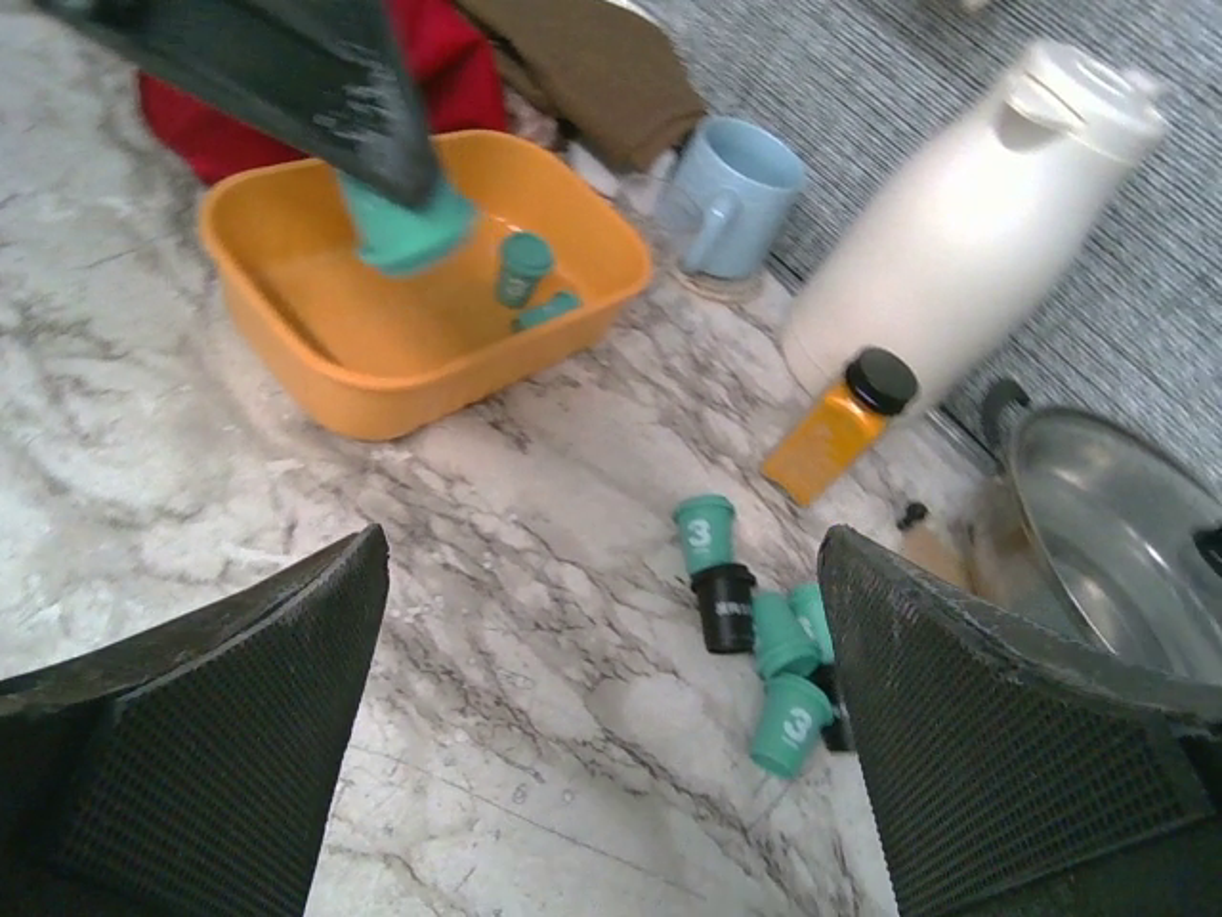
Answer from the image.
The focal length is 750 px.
object width the blue mug: 92 millimeters
